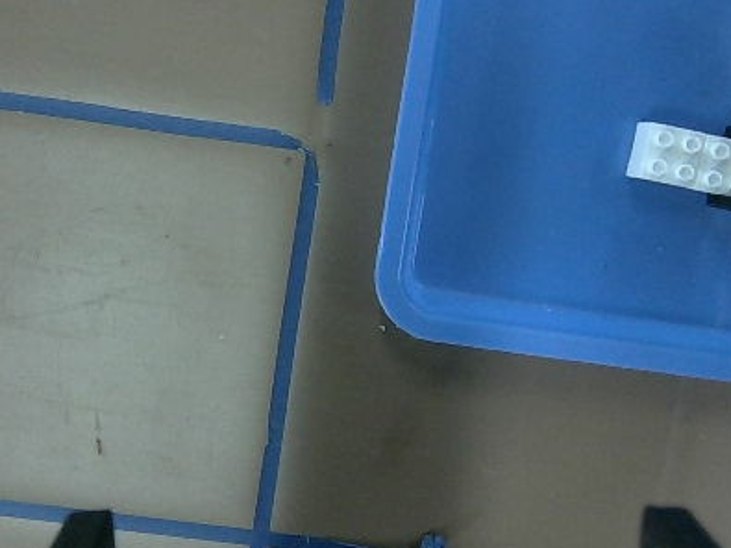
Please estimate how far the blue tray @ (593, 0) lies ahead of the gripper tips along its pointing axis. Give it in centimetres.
35.1 cm more.
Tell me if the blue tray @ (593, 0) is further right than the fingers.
Yes
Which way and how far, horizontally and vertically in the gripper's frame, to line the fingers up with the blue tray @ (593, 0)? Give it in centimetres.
It's 14.8 cm right and 14.1 cm up in the gripper's frame.
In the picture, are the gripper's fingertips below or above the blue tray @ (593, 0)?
In the picture, the gripper's fingertips are below the blue tray @ (593, 0).
